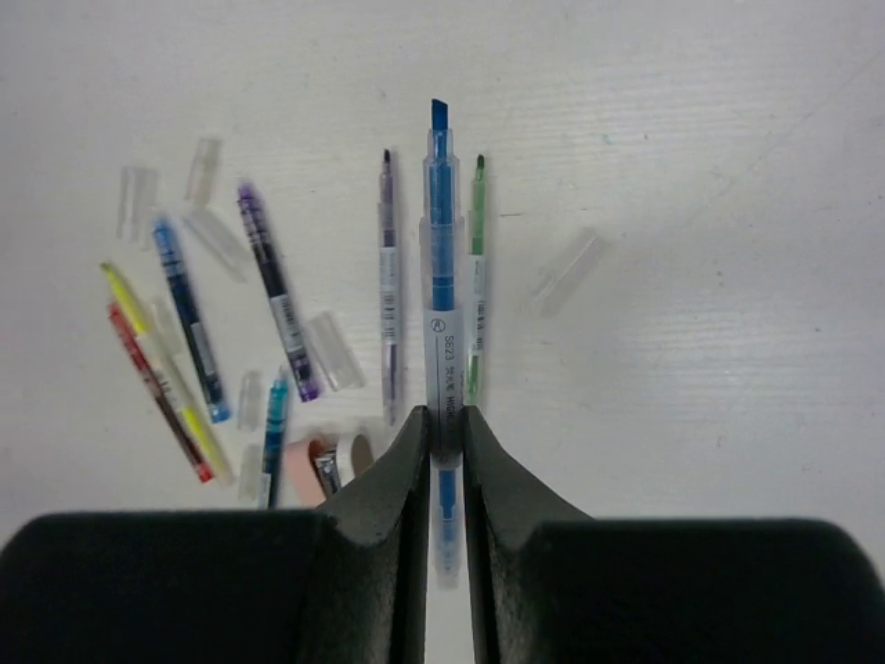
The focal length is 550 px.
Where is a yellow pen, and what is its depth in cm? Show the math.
Position in the image: (168, 374)
Endpoints: (106, 263), (227, 483)
Apparent size = √((227 − 106)² + (483 − 263)²) = 251 px
True size ≈ 14.5 cm
Depth = focal length × true size / apparent size = 550 × 14.5 / 251 = 31.8 cm
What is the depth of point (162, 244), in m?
0.293
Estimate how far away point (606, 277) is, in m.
0.252
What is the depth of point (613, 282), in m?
0.252
